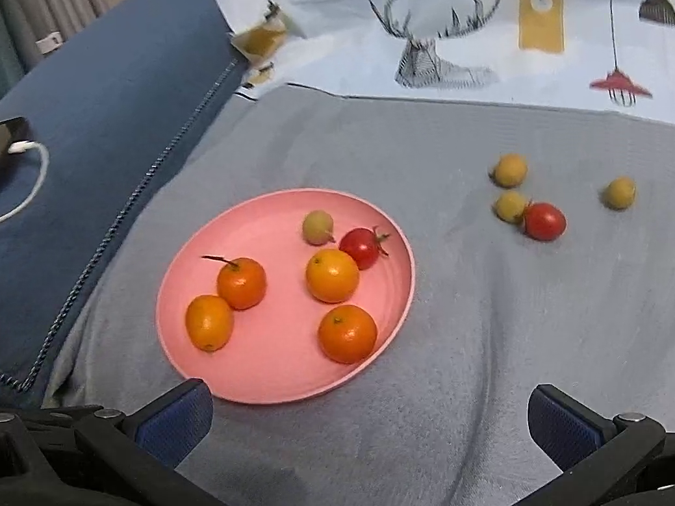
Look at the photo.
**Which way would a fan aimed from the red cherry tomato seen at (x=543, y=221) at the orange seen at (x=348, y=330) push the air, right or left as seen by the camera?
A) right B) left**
B

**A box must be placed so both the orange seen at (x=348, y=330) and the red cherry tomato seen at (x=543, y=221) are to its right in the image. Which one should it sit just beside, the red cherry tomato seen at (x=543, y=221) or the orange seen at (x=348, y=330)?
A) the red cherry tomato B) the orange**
B

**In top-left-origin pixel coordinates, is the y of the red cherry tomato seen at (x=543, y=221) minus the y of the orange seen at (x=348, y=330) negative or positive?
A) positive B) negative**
B

